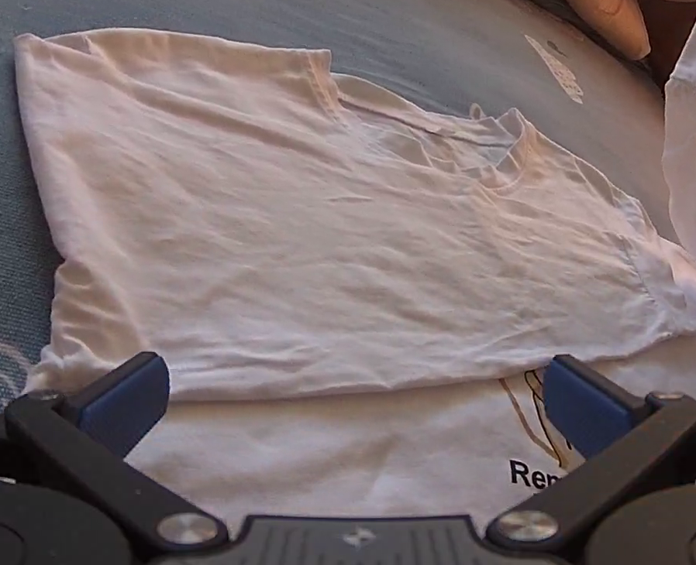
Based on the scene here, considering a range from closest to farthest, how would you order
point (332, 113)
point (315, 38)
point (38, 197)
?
1. point (38, 197)
2. point (332, 113)
3. point (315, 38)

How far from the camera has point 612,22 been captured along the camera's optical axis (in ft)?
2.893

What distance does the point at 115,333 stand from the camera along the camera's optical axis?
16.4 cm

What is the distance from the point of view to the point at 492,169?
0.367 metres

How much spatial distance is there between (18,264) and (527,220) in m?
0.295

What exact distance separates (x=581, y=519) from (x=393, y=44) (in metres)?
0.422

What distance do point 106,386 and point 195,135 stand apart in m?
0.158

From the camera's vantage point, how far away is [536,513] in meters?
0.066

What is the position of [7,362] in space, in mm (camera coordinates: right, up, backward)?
(-98, -25, -146)

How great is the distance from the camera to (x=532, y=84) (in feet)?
1.761

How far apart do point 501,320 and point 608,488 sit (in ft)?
0.702

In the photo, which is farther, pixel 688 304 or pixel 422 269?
pixel 688 304

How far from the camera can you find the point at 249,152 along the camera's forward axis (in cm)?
25.7

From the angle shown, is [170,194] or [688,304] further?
[688,304]

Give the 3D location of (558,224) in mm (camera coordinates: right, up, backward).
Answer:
(144, 38, -376)

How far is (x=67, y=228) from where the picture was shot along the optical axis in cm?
17.3

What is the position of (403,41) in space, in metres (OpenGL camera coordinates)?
(0.045, 0.195, -0.439)

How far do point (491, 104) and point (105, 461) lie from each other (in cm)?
43.5

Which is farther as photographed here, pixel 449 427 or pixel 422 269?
pixel 422 269

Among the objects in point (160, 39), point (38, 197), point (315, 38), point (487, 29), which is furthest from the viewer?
point (487, 29)

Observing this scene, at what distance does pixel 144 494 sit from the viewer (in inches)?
2.71

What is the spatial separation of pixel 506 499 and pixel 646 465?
0.149 meters

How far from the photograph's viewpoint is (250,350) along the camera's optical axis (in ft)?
0.635
